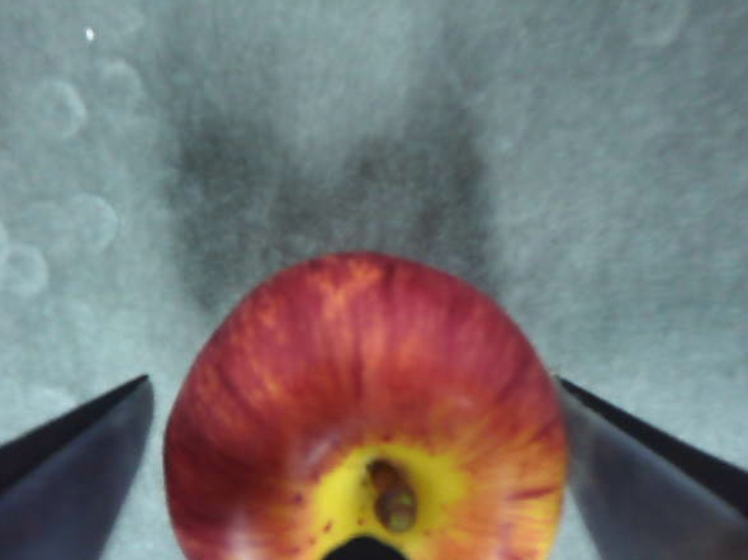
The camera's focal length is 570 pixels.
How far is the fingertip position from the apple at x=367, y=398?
My estimate: 1.7 inches.
